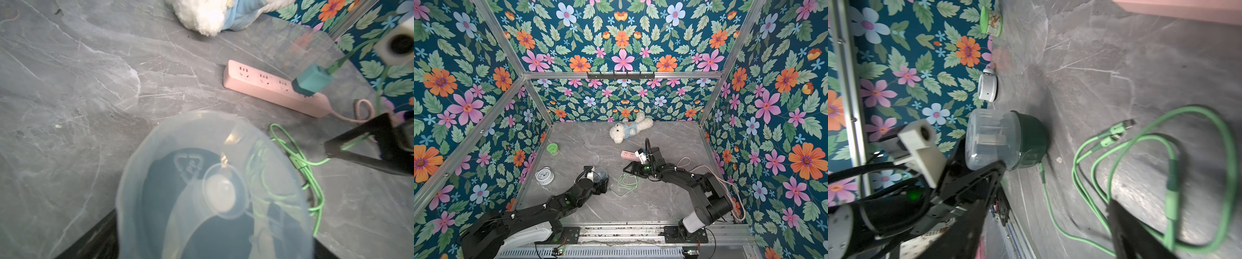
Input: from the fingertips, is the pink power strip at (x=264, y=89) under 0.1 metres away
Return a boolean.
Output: false
